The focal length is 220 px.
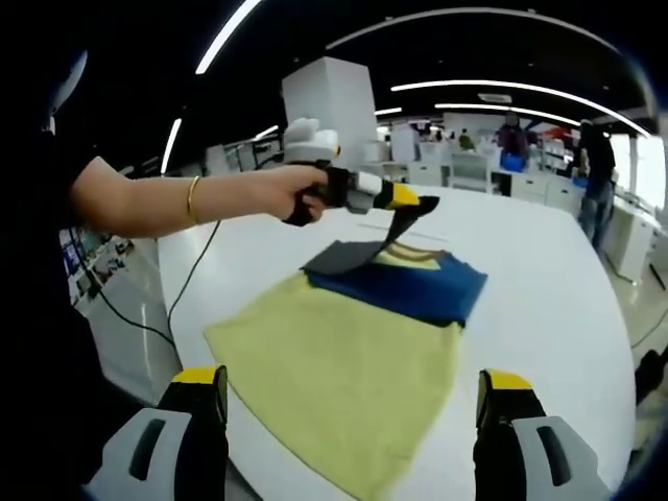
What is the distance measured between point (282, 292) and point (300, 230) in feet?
1.122

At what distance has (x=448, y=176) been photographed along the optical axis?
2.059 metres

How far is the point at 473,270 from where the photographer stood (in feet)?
1.194

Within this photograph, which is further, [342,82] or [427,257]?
[342,82]

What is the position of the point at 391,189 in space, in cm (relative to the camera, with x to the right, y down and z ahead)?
(5.6, -9.7, 25.9)

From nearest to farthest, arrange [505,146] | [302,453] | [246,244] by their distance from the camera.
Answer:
[302,453], [246,244], [505,146]

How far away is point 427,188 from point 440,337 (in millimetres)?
922

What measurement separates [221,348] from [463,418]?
13.26 inches

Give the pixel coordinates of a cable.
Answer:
(182, 292)

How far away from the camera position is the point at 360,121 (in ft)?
9.209

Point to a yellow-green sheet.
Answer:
[334, 376]

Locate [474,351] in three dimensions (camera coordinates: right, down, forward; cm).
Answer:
(15.7, 10.3, 22.7)

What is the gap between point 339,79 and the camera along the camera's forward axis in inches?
90.10

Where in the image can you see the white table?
[543,303]

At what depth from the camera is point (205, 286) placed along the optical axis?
1.521ft

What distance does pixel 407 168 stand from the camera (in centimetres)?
228.8

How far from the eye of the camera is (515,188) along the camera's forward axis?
5.272 feet

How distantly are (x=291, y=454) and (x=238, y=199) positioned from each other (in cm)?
27.0

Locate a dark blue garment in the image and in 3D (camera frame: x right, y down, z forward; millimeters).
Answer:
(418, 284), at (118, 28, 355)

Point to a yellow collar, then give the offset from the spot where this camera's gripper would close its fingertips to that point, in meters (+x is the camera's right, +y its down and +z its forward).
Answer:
[412, 254], offset (0.125, -0.084, 0.318)

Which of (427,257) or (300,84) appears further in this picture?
(300,84)

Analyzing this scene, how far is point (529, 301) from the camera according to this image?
26.9cm
